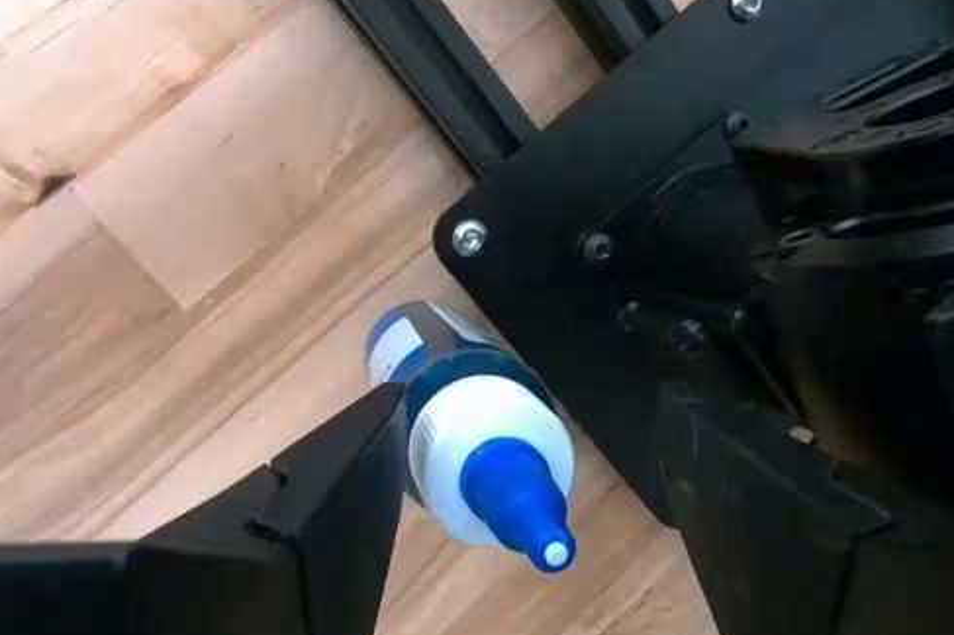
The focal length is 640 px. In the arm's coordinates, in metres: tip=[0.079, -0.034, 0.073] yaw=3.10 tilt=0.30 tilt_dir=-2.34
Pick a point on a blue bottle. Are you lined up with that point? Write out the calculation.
Blue bottle: at (469, 432)
Going straight down, the gripper lands at: (528, 400)
Error right in the picture ≈ -0.011 m
Error up in the picture ≈ -0.003 m
Picture right, in the arm's axes = (cos(yaw), sin(yaw)) = (cos(3.10), sin(3.10)) = (-0.999, 0.042)
Picture up, in the arm's axes = (-sin(yaw), cos(yaw)) = (-0.042, -0.999)
Move = error right · picture right + error up · picture up = -0.011 · (-0.999, 0.042) + (-0.003) · (-0.042, -0.999) = (0.011, 0.003) m
Target = tip + move = (0.079, -0.034) + (0.011, 0.003) = (0.090, -0.031) m
Distance to move = √(0.011² + 0.003²) = 0.011 m
Lined up (within 0.02 m)? 0.011 < 0.02, so yes
